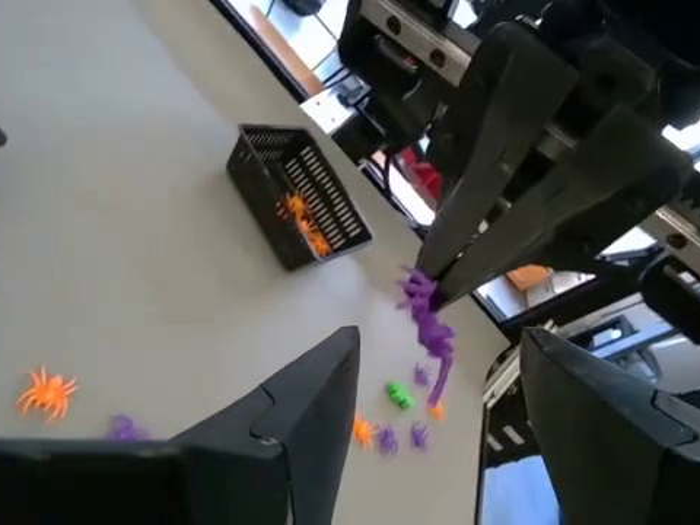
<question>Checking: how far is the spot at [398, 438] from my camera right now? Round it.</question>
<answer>The camera sees the spot at [398, 438] at a depth of 19 inches.</answer>
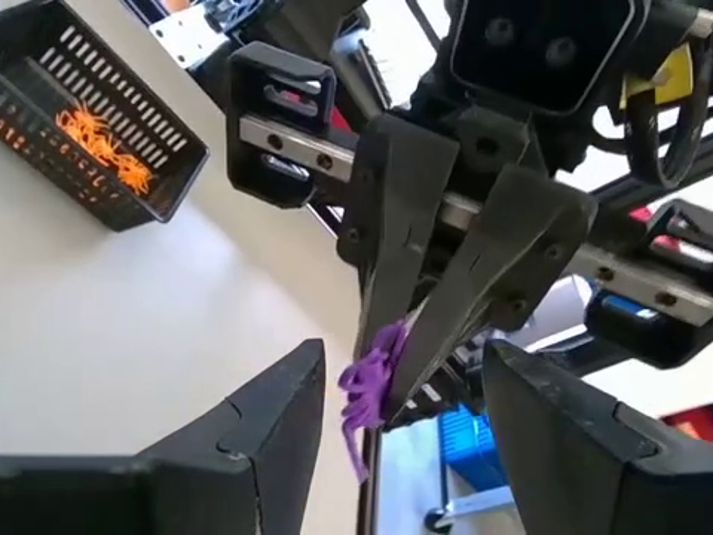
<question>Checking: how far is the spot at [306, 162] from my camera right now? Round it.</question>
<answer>The camera sees the spot at [306, 162] at a depth of 7 inches.</answer>
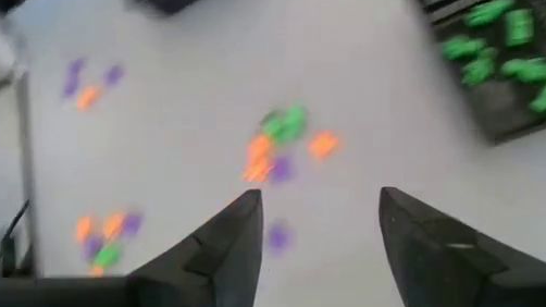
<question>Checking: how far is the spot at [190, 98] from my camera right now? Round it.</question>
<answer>The camera sees the spot at [190, 98] at a depth of 17 inches.</answer>
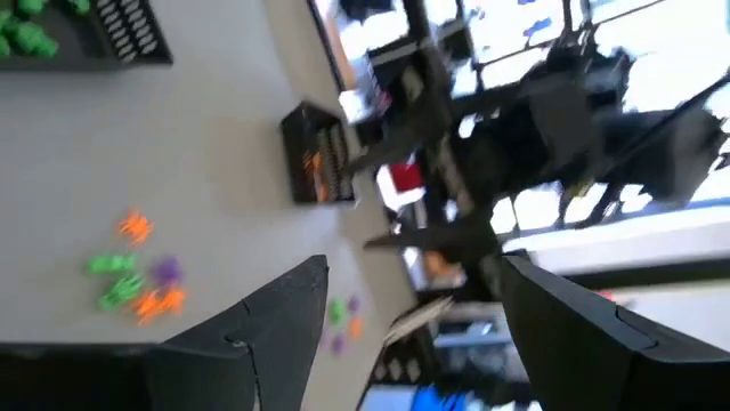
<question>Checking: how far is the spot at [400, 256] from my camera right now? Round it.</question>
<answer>The camera sees the spot at [400, 256] at a depth of 32 inches.</answer>
